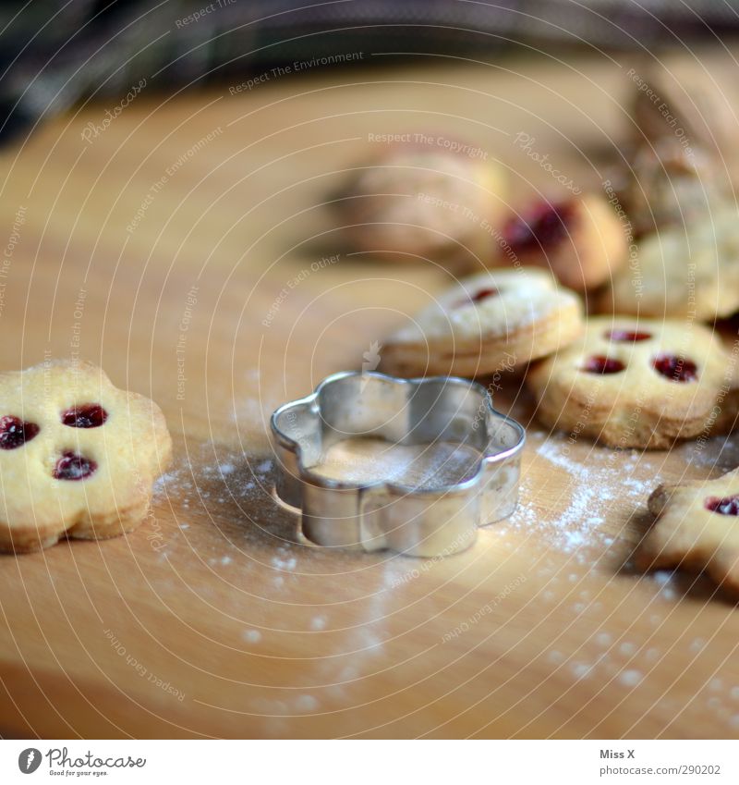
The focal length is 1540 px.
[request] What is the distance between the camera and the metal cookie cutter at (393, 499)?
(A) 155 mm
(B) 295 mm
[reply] (B) 295 mm
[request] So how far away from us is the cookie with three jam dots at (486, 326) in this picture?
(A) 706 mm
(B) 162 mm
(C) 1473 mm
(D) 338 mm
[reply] (D) 338 mm
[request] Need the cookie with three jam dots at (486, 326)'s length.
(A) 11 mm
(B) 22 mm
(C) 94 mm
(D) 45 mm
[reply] (D) 45 mm
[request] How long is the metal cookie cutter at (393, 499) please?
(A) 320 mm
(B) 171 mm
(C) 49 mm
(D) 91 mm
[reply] (C) 49 mm
